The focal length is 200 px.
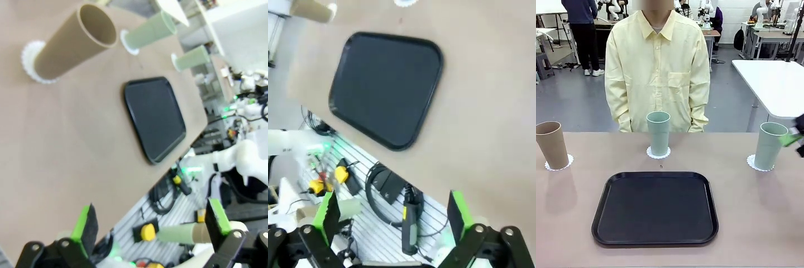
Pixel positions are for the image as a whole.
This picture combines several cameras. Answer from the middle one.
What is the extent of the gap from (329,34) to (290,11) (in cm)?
17.5

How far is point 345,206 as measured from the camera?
69.1 centimetres

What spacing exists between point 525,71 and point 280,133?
2.760 feet

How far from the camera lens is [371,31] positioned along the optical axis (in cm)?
52.5

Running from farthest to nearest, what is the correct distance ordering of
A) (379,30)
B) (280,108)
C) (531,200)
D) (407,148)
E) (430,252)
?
(280,108) → (430,252) → (379,30) → (407,148) → (531,200)

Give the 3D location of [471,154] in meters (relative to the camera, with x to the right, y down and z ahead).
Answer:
(0.134, 0.038, 0.373)

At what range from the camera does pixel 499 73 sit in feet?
1.119

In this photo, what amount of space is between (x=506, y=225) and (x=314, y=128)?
0.816 metres

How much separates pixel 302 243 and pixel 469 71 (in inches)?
15.29

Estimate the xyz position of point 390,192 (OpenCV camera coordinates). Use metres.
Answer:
(-0.037, 0.192, 0.650)

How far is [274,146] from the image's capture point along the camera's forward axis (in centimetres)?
68.6

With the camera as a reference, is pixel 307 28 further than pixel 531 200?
Yes

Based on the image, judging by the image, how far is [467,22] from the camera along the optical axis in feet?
1.217

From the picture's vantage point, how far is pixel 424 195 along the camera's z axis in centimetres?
59.8

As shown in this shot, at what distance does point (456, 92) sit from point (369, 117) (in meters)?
0.238

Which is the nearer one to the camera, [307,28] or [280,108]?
[307,28]

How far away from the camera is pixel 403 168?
1.521ft

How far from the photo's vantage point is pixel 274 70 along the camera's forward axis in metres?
3.119

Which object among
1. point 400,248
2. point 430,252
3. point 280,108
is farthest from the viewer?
point 280,108

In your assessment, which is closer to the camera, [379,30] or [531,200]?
[531,200]

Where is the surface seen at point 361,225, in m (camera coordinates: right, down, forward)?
(-0.159, 0.369, 0.746)

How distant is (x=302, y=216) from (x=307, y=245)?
0.592m

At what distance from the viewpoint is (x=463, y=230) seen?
0.326 ft
